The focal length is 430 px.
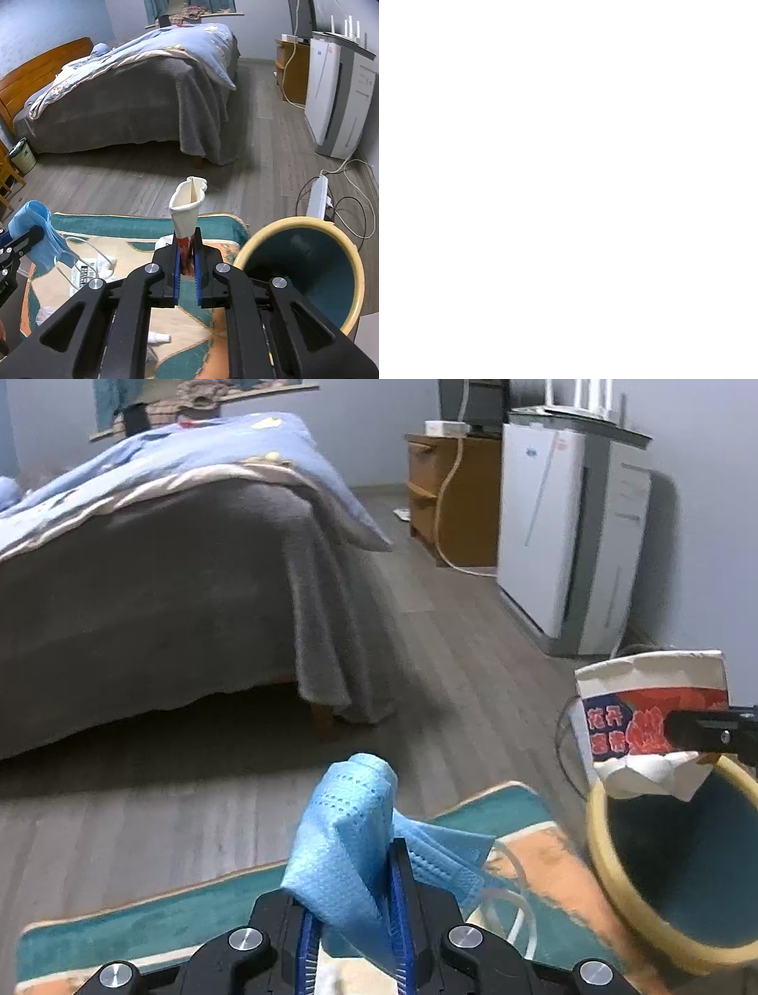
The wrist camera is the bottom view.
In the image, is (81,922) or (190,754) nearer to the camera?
(81,922)

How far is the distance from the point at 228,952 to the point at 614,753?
0.22 meters

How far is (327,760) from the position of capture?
766 mm

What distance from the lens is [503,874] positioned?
1.023 ft

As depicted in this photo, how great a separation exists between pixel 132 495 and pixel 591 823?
0.73 m

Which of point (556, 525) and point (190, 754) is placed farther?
point (556, 525)

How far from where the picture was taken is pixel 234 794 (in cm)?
70.3

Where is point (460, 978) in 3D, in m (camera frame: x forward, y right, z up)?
(0.063, 0.016, -0.051)

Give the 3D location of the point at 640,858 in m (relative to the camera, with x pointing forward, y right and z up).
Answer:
(0.472, 0.361, -0.218)

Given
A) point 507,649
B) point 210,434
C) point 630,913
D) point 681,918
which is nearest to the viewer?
point 630,913

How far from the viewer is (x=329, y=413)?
2.58 meters

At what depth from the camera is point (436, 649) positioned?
1.07 metres

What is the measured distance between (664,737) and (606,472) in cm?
87.3

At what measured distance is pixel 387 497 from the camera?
277.1 centimetres

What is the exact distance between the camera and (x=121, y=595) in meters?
0.59

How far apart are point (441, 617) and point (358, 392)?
229.7 cm

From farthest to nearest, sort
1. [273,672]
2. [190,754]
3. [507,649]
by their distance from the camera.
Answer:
[507,649] → [190,754] → [273,672]

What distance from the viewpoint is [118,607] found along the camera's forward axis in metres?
0.60

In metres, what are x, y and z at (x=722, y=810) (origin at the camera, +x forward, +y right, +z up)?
(0.371, 0.408, -0.124)

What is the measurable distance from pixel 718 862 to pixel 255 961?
556mm

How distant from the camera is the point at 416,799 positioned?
0.69 metres

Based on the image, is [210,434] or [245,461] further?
[210,434]

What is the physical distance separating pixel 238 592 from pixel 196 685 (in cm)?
18.1
